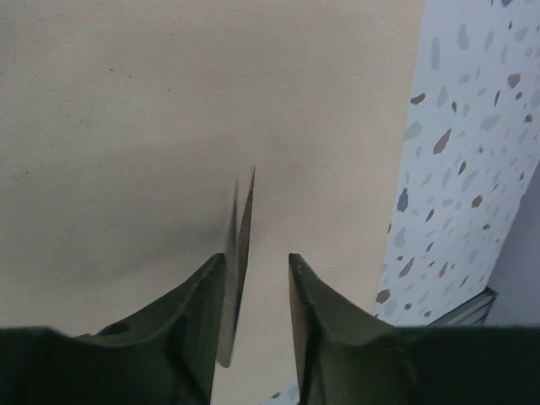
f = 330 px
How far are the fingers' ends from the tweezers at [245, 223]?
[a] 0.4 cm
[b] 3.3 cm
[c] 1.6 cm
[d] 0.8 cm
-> b
